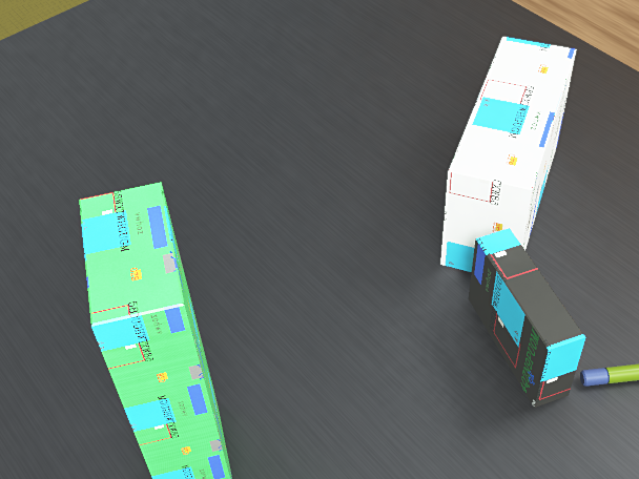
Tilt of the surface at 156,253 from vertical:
90 degrees
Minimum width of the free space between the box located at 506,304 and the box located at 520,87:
7 millimeters
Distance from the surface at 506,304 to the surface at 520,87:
152 millimeters
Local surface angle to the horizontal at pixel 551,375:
90 degrees
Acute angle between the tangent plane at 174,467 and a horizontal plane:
90 degrees
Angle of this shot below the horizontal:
49 degrees
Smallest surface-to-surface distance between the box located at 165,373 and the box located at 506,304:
174 millimeters
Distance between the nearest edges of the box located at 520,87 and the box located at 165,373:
177 millimeters
